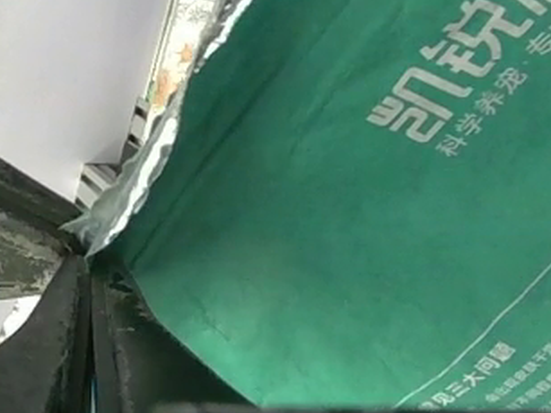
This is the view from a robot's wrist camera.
Which of pixel (6, 288) and pixel (72, 315) is at the greater distance from the camera?
Pixel (6, 288).
Find which of pixel (277, 137) and pixel (61, 327) lies farther from the camera.
Pixel (277, 137).
is pixel (121, 399) behind pixel (9, 169) depth-wise
(Y/N)
N.
What's the z-distance of pixel (119, 302) from the camera?
About 11.3 centimeters.
Give me the direct distance from pixel (119, 302) to pixel (6, 288).
About 5.2 centimeters.
Can you estimate how far pixel (61, 327) is from pixel (72, 315)?
About 0.5 centimeters.
